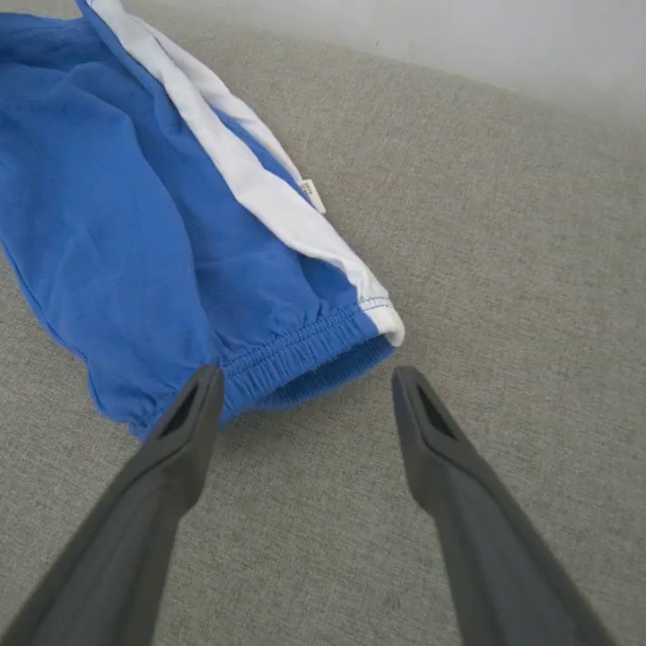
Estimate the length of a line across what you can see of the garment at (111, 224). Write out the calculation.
Physical size ≈ 15.9 cm
Opposite edges: (21, 286), (261, 123)
Size in pixels = sqrt((261 - 21)^2 + (286 - 123)^2) = 290 px
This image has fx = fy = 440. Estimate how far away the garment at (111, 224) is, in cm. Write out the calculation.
Depth = focal length * physical size / size in pixels = 440 * 15.9 / 290 = 24.1 cm
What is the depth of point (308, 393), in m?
0.188
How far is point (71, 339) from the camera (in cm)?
19.2
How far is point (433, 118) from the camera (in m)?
0.295
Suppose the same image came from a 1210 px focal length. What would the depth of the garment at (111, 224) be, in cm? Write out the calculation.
Depth = focal length * physical size / size in pixels = 1210 * 15.9 / 290 = 66.3 cm
